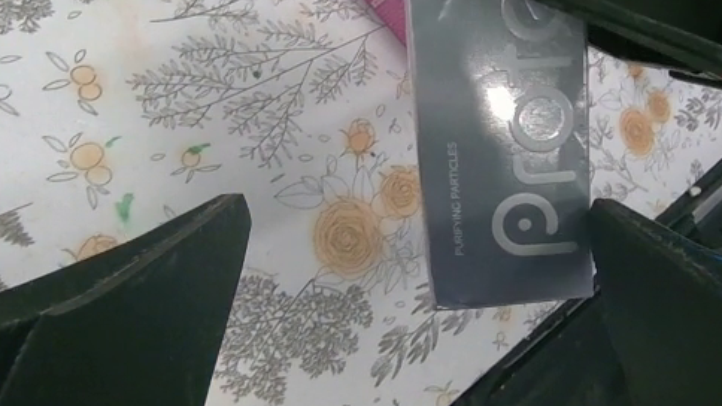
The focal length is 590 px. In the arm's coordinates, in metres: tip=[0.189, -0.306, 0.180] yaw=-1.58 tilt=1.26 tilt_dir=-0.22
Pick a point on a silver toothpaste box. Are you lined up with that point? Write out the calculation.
Silver toothpaste box: at (498, 61)
Where the gripper would land if lowered vertically: (416, 212)
Gap right in the image: about 0.004 m
Gap up in the image: about 0.032 m
Image right, in the arm's axes = (cos(yaw), sin(yaw)) = (cos(-1.58), sin(-1.58)) = (-0.009, -1.000)
Image up, in the arm's axes = (-sin(yaw), cos(yaw)) = (1.000, -0.009)
Move = gap right * image right + gap up * image up = 0.004 * (-0.009, -1.000) + 0.032 * (1.000, -0.009) = (0.032, -0.004) m
New position = tip + move = (0.189, -0.306) + (0.032, -0.004) = (0.221, -0.310) m
Length of the move = sqrt(0.032^2 + (-0.004)^2) = 0.032 m
Lined up (within 0.02 m)? 0.032 >= 0.02, so no
